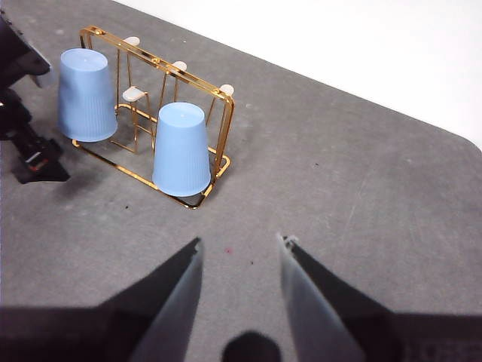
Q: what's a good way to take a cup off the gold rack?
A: grip its sides gently and lift
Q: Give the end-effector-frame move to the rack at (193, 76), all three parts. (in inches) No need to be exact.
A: 3 to the left, then 2 up, then 13 forward
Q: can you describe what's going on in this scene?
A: a gold wire rack with upside-down blue cups on it sits on a dark grey tabletop. a black robotic-looking part reaches in from the left edge, and blurry dark gripper fingers are in the foreground. the rest of the table is mostly empty.
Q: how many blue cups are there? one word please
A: two
